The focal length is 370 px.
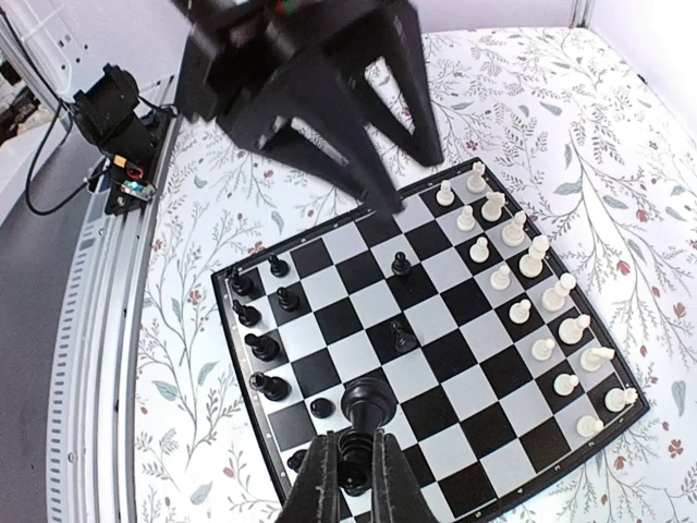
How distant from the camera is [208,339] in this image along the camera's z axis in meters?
0.32

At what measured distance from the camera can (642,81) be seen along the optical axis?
0.40 m

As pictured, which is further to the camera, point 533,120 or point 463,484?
point 533,120

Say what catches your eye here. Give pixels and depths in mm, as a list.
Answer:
- metal rail (109,282): 366 mm

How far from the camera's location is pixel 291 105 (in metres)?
0.11

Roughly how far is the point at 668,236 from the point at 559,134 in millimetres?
170

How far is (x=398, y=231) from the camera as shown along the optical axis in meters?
0.32

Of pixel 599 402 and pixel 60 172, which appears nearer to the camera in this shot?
pixel 599 402

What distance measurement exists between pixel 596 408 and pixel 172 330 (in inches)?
14.65

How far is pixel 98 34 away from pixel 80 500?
2.262 feet

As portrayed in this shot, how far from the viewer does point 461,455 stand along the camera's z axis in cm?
22.5

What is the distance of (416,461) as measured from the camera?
0.752 ft

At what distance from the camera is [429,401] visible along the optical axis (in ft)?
0.81

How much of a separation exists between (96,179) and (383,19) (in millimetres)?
522

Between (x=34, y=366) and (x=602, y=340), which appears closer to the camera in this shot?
(x=602, y=340)

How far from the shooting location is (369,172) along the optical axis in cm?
13.8

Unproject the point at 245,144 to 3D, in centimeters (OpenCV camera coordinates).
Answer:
(-4.5, -5.0, 15.2)

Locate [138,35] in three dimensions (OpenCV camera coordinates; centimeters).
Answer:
(-36.5, -38.6, 48.9)
